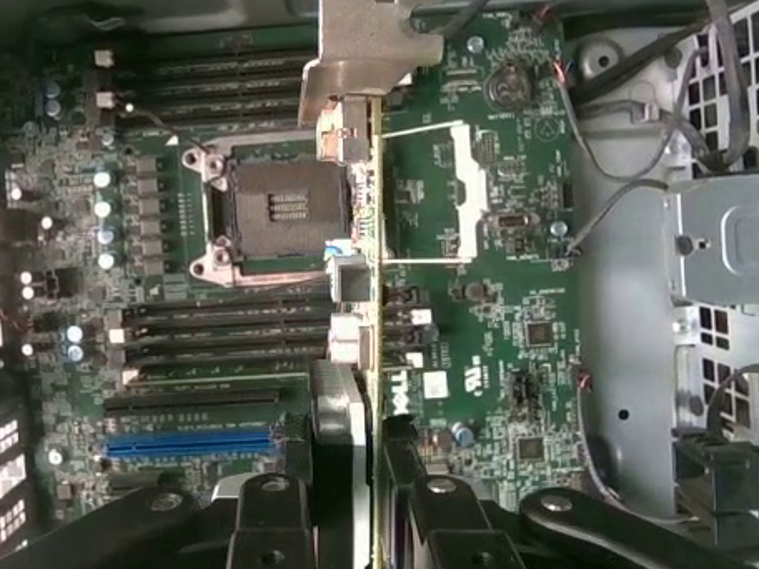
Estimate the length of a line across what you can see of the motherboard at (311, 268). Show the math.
Actual span ≈ 27.8 cm
Opposite edges: (13, 284), (568, 256)
Apparent span = √((568 - 13)² + (284 - 256)²) = 556 px
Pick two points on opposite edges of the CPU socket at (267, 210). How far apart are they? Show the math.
Actual span ≈ 7.6 cm
Opposite edges: (263, 134), (272, 283)
Apparent span = √((272 - 263)² + (283 - 134)²) = 149 px
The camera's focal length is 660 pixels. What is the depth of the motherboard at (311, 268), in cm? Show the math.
Distance from the camera = focal length · actual span / apparent span = 660 · 27.8 / 556 = 33.0 cm
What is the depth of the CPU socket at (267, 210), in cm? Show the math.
Distance from the camera = focal length · actual span / apparent span = 660 · 7.6 / 149 = 33.7 cm
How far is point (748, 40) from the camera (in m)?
0.282
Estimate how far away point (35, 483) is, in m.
0.340
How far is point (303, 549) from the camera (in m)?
0.086
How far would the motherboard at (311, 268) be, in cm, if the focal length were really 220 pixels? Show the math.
Distance from the camera = focal length · actual span / apparent span = 220 · 27.8 / 556 = 11.0 cm
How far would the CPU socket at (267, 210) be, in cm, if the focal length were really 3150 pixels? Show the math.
Distance from the camera = focal length · actual span / apparent span = 3150 · 7.6 / 149 = 160.7 cm
